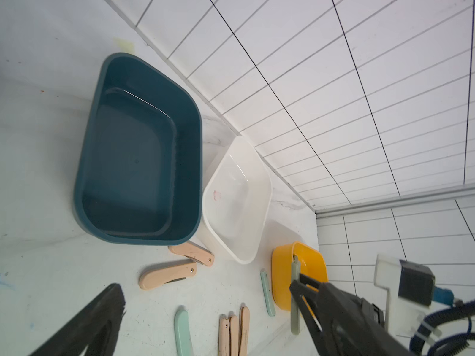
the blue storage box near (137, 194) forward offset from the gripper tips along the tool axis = 19.9 centimeters
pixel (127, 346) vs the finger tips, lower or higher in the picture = Lower
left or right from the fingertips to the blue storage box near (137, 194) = Left
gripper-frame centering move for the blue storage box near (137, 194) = Left by 11.9 centimeters, down by 7.0 centimeters
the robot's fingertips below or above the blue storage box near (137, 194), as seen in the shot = Below
